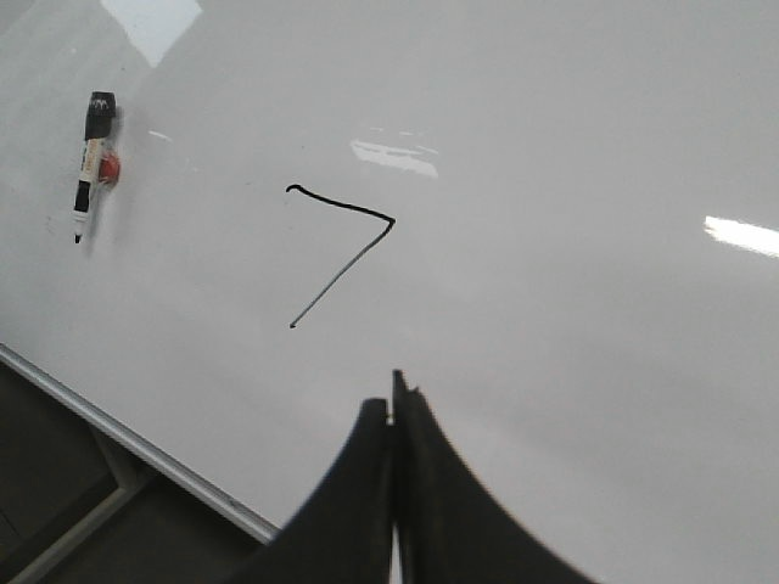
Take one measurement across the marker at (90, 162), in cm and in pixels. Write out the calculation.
Real size ~ 14.9 cm
Edge pixels: (75, 242), (105, 93)
Size in pixels = sqrt((105 - 75)**2 + (242 - 93)**2) = 152 px
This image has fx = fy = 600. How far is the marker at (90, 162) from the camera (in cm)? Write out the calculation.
Depth = focal length * real size / size in pixels = 600 * 14.9 / 152 = 58.8 cm
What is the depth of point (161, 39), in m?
0.531
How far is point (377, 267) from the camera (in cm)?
42.7
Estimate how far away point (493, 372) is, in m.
0.377
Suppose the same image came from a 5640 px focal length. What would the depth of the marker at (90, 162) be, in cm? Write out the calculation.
Depth = focal length * real size / size in pixels = 5640 * 14.9 / 152 = 552.9 cm
